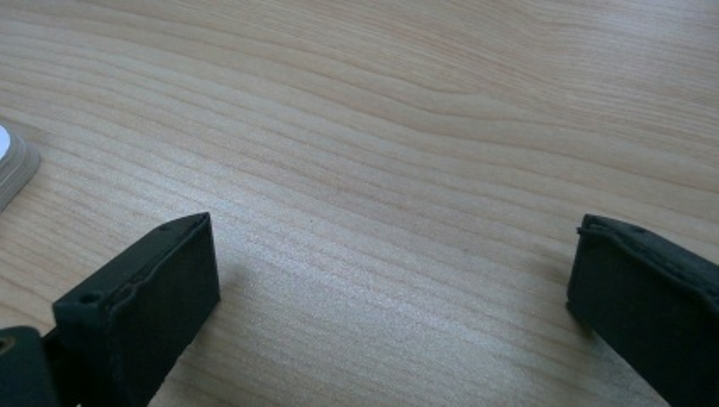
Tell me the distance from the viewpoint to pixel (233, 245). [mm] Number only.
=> 103
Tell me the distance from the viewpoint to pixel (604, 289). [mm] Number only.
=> 74
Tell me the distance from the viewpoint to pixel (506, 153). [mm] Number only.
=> 115
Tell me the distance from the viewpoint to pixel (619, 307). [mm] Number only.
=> 71
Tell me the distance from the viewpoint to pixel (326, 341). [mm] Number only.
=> 91
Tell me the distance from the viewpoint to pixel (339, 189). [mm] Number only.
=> 110
